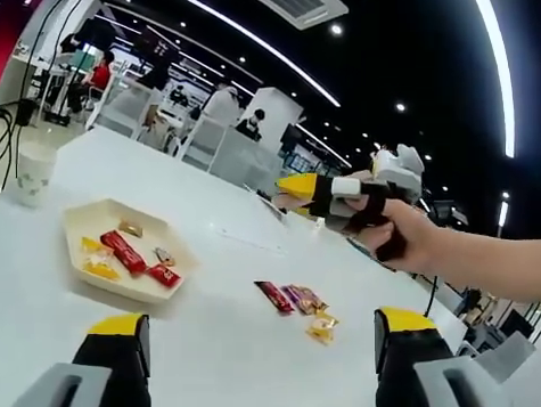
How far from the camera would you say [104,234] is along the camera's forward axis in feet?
0.932

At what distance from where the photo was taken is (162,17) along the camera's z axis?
382.5 cm

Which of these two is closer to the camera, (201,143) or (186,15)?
(201,143)

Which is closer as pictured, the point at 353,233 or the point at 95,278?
the point at 95,278

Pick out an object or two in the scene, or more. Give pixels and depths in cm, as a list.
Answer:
- white table (229, 379): 21.7 cm
- shallow cream tray (82, 265): 20.8 cm

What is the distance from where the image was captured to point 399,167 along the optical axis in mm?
277

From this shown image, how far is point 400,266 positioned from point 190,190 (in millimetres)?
667

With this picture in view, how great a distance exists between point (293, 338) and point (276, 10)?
2955mm

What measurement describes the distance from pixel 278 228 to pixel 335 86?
424.0cm

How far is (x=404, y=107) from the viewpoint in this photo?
3505mm

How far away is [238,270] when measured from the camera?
0.469 metres

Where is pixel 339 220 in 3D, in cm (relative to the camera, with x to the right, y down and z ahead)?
(8.8, 2.1, 29.4)

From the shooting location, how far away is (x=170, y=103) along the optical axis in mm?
5366

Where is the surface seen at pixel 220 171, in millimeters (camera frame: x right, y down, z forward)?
(-257, -164, 1211)

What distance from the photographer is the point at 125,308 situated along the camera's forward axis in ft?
0.737

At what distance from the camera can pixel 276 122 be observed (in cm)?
552.9

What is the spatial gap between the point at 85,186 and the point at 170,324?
1.118ft

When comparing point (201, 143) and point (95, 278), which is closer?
point (95, 278)
